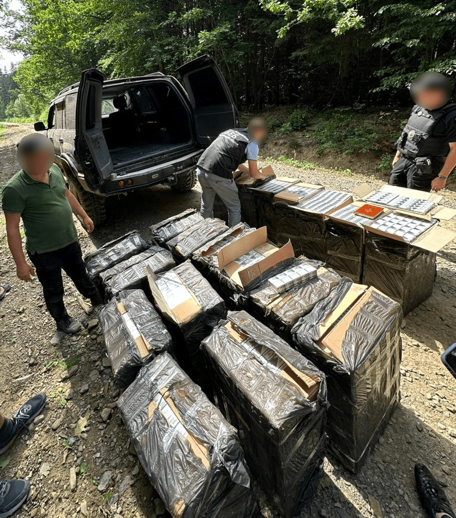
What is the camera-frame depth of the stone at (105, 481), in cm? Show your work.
Edge pixels: (109, 470), (100, 491)
Actual span parallel to the image plane ≈ 13.7 cm
Span in pixels = √((109 - 100)² + (491 - 470)²) = 23 px
Focal length ≈ 300 px
Distance = focal length · actual span / span in pixels = 300 · 13.7 / 23 = 178.7 cm
